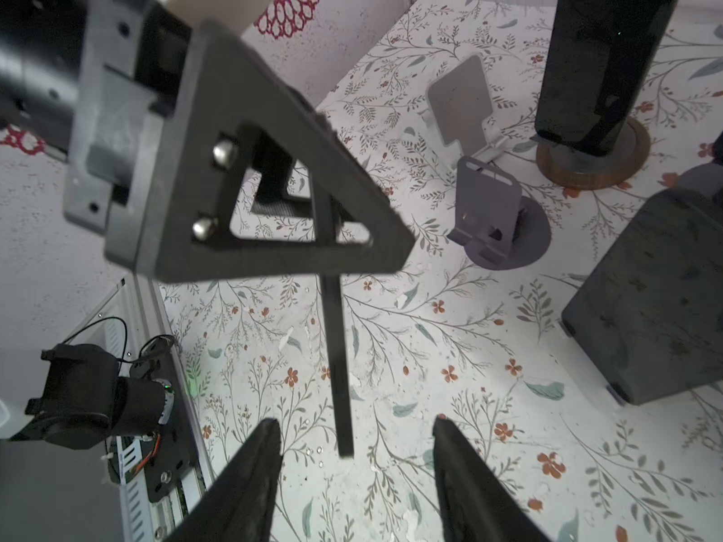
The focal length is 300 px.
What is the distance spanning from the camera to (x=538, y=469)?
23.6 cm

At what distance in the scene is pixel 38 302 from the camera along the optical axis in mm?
533

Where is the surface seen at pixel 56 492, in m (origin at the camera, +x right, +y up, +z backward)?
(-0.440, -0.298, -0.438)

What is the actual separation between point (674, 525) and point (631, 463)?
0.033 metres

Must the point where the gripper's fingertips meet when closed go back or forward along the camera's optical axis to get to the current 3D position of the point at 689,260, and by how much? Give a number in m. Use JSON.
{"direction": "forward", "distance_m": 0.040}

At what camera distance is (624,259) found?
0.550ft

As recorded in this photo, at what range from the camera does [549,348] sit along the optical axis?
0.260 meters

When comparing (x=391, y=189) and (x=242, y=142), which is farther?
(x=391, y=189)

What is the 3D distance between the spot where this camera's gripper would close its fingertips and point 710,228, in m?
0.158

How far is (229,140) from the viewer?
0.255 feet

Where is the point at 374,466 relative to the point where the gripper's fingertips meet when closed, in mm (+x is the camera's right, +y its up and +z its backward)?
(14, -120, -188)

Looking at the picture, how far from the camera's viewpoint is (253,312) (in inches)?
16.48

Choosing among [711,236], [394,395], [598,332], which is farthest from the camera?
[394,395]

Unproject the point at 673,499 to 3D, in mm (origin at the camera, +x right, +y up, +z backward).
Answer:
(203, -139, -204)

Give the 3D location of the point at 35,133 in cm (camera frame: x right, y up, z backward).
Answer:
(-11.5, 4.6, -10.3)

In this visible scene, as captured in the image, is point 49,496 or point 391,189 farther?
point 49,496

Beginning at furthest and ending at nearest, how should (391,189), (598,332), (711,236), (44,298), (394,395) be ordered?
(44,298) > (391,189) > (394,395) > (598,332) > (711,236)

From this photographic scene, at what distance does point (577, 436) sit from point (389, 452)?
0.151m

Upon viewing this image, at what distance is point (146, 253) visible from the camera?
80 millimetres

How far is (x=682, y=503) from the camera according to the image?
0.662 feet

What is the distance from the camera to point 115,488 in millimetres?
395

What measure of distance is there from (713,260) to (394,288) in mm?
244

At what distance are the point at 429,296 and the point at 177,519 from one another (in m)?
0.361

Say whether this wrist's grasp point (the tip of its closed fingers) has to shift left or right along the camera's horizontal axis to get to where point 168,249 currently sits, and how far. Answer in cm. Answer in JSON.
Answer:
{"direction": "left", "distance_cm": 5.0}

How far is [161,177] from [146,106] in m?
0.020

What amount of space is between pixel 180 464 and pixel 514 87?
0.603 metres

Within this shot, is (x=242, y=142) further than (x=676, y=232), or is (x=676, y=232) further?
(x=676, y=232)
